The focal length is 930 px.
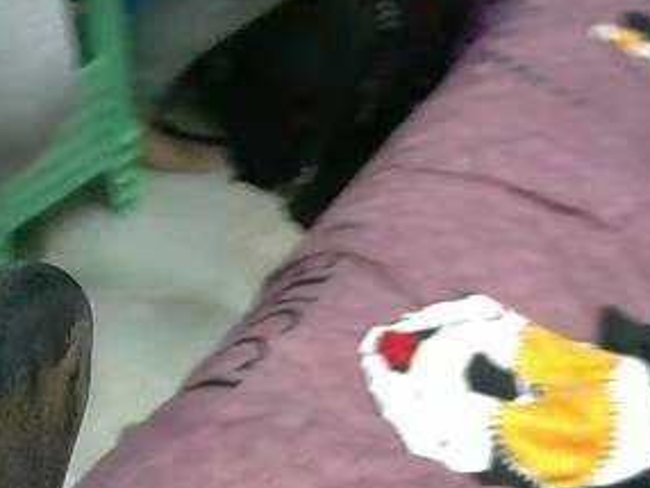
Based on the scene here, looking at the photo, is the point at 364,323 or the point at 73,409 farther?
the point at 364,323

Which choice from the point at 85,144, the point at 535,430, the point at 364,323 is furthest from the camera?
the point at 85,144

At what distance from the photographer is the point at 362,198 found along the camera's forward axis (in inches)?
27.80

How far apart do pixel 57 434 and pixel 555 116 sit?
78.0 cm

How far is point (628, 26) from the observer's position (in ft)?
3.265

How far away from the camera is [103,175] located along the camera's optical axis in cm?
117.0

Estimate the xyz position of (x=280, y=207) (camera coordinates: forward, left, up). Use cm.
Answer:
(130.6, 6.3, 5.0)

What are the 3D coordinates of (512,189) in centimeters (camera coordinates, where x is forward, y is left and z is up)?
(71.6, -14.4, 4.1)

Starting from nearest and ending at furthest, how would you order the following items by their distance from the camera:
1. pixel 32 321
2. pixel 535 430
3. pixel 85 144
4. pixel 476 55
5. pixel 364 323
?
pixel 32 321
pixel 535 430
pixel 364 323
pixel 476 55
pixel 85 144

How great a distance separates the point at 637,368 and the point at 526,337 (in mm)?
68

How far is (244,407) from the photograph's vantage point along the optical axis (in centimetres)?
49.1

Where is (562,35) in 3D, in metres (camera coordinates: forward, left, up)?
(0.948, -0.241, 0.212)

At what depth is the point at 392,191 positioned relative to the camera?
0.704 meters

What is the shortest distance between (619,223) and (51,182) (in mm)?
652

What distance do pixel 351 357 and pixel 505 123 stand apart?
0.341m

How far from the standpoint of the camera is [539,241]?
665mm

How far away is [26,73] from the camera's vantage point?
27.65 inches

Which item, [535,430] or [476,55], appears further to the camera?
[476,55]

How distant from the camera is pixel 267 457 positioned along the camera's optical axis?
0.451 metres

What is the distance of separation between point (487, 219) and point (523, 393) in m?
0.178

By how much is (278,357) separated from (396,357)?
6.9 centimetres

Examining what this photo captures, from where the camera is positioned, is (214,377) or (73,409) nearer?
(73,409)

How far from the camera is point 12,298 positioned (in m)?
0.086
